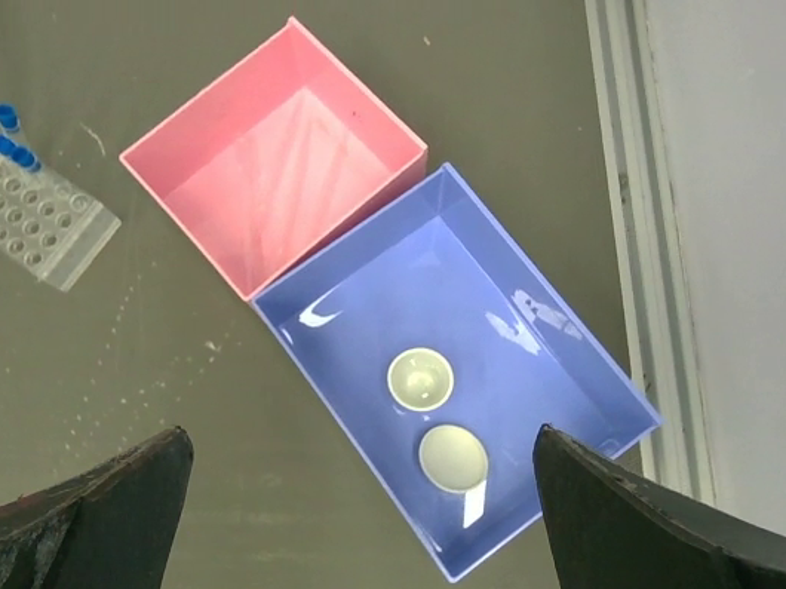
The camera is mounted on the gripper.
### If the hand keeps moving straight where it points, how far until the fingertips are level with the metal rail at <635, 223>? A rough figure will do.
31 cm

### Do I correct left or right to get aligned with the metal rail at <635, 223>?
right

